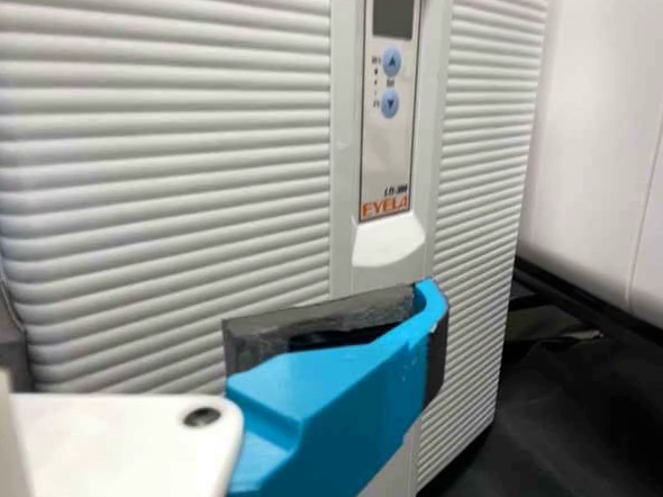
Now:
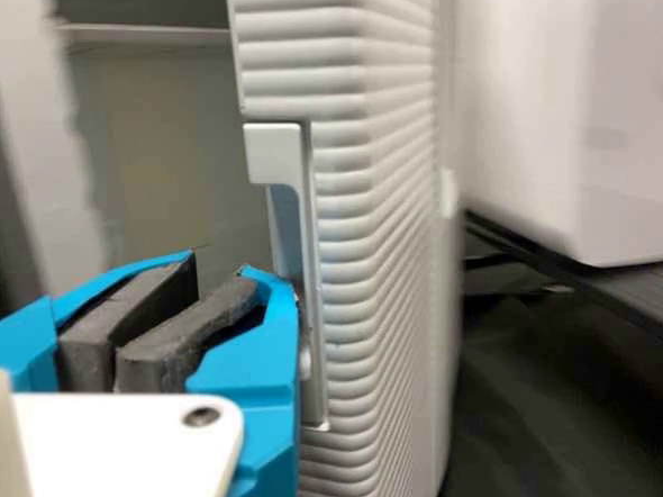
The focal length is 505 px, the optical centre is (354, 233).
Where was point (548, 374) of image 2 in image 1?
[600, 447]
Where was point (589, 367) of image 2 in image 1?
[642, 437]
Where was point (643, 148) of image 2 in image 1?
out of view
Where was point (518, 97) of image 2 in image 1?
[596, 132]
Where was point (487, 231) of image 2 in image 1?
[533, 279]
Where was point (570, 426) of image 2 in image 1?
out of view
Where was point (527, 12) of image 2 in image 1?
[617, 35]
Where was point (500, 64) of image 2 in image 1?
[572, 92]
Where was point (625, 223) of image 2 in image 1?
out of view
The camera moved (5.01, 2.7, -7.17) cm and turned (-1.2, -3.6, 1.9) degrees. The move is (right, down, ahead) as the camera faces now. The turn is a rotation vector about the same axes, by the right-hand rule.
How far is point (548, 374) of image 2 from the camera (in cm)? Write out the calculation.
Match in image 1: (600, 447)
Lens distortion: small
Without the rotation = (600, 447) rotated by (1.2, 3.6, -1.9) degrees = (645, 433)
Shift in x = 645 − 548 = 97 px
Pixels from centre = 645 − 354 = 291 px
Depth = (focal length × move right − pixels from centre × move ahead) / shift = (505 × 5.01 − 291 × (-7.17)) / 97 = (2530.05 − (-2086.47)) / 97 = 4616.52 / 97 = 47.6 cm
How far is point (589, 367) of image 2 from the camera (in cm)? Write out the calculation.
Match in image 1: (642, 437)
Lens distortion: small
Without the rotation = (642, 437) rotated by (1.2, 3.6, -1.9) degrees = (690, 422)
Shift in x = 690 − 589 = 101 px
Pixels from centre = 690 − 354 = 336 px
Depth = (focal length × move right − pixels from centre × move ahead) / shift = (505 × 5.01 − 336 × (-7.17)) / 101 = (2530.05 − (-2409.12)) / 101 = 4939.17 / 101 = 48.9 cm
